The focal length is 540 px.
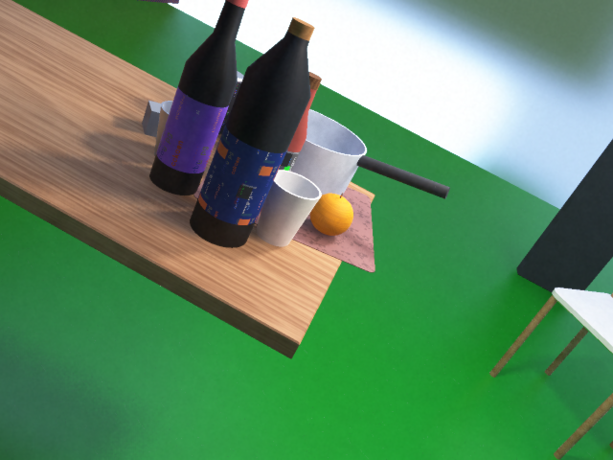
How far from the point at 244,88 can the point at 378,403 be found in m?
1.380

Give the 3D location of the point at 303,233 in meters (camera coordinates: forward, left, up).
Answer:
(0.880, 0.006, -0.005)

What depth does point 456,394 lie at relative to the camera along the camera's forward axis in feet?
6.554

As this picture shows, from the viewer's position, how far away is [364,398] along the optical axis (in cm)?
177.0

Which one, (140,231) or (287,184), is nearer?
(140,231)

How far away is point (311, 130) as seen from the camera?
3.614ft

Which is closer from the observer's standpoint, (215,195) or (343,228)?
(215,195)

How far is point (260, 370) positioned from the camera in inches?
66.03

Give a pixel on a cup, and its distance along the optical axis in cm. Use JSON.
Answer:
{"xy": [286, 207], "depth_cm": 76.8}

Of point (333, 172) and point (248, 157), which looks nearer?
point (248, 157)

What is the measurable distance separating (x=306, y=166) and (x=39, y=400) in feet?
2.939

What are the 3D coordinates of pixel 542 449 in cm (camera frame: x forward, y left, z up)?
(193.4, -85.6, -79.7)

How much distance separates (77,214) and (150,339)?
0.999m

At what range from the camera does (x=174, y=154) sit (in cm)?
78.2

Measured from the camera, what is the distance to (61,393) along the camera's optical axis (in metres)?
1.328

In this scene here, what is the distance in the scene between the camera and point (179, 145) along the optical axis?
0.774 m

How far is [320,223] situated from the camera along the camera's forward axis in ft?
2.882

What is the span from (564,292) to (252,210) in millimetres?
1680

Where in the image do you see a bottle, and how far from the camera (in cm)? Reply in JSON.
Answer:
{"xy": [255, 140], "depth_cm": 67.2}
